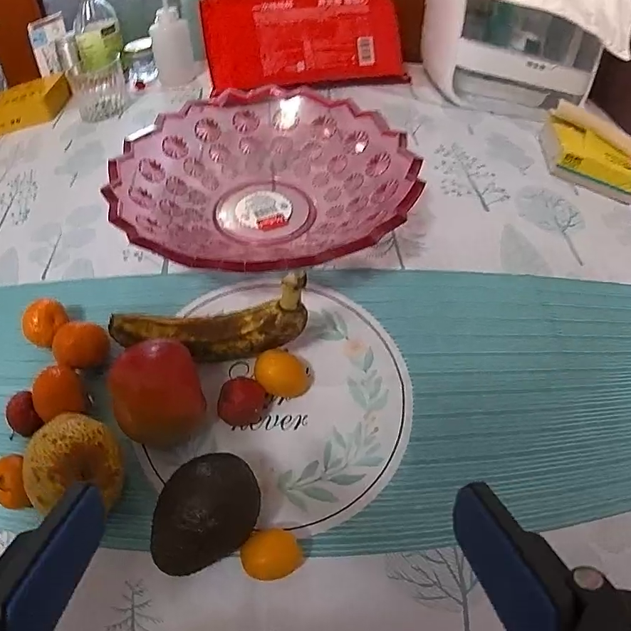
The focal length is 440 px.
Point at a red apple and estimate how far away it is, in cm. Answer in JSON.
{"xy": [157, 391], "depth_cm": 25.0}
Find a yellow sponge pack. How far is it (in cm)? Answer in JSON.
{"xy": [592, 159], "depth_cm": 40.0}
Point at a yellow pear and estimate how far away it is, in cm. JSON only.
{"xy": [72, 462], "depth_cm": 23.1}
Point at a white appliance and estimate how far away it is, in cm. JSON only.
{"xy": [513, 21], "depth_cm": 38.4}
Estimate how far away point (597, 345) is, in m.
0.323
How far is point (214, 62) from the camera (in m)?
0.478
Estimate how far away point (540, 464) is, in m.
0.274
